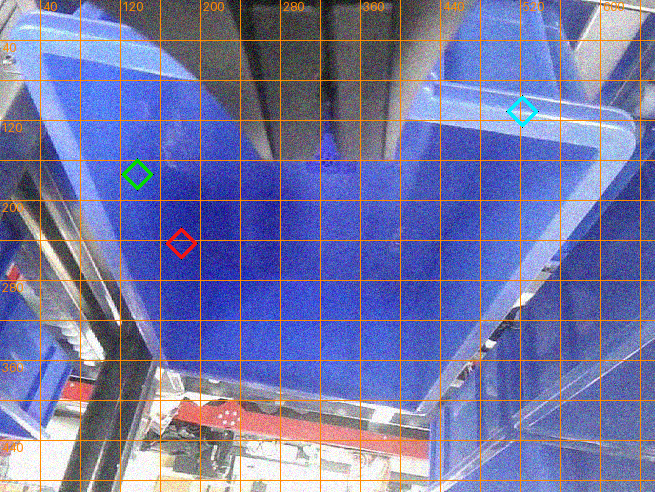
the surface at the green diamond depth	445 mm
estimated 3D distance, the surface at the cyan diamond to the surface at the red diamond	431 mm
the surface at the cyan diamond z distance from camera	275 mm
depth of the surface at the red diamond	600 mm
